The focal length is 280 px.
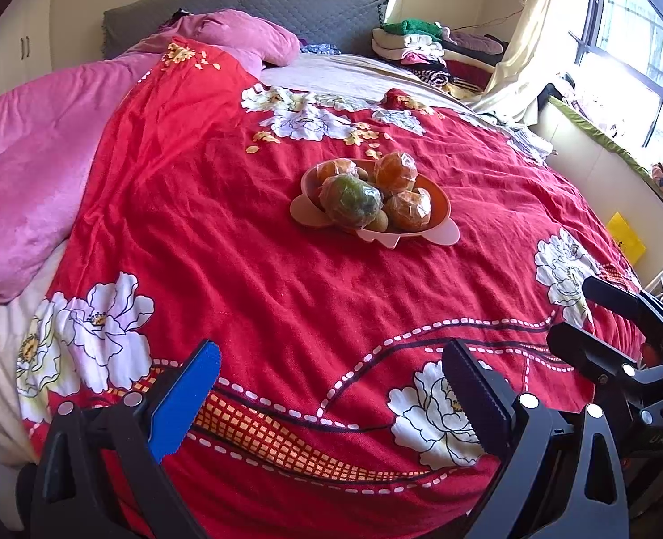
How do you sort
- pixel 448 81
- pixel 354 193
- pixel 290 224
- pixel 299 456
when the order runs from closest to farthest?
1. pixel 299 456
2. pixel 354 193
3. pixel 290 224
4. pixel 448 81

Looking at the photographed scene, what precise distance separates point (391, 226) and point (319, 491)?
0.740 ft

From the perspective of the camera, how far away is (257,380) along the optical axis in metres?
0.149

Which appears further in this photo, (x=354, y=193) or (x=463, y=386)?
(x=354, y=193)

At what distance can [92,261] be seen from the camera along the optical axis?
186 mm

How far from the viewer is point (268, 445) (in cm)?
12.8

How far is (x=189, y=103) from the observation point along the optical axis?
31.3 centimetres

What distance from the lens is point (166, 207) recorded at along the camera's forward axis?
231 mm

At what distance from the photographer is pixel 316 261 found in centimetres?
22.0

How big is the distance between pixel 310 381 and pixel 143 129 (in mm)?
341

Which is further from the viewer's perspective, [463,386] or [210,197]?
[210,197]

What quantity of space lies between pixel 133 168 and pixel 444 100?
3.160 ft

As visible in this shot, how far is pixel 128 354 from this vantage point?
0.477 feet

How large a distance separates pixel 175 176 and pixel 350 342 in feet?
0.858

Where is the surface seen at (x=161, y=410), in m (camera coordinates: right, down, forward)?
(-0.050, 0.042, 0.062)

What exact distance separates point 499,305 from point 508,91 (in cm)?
173.4

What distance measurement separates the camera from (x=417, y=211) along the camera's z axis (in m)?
0.246

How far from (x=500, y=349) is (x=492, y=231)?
13.3 centimetres

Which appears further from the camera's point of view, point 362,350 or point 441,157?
point 441,157

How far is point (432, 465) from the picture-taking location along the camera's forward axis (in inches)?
5.21

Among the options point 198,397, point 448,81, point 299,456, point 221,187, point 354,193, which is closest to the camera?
point 198,397

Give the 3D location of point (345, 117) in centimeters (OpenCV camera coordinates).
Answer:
(2.5, -27.3, 44.3)

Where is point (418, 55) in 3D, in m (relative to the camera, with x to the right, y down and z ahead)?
(0.536, -1.309, 1.254)
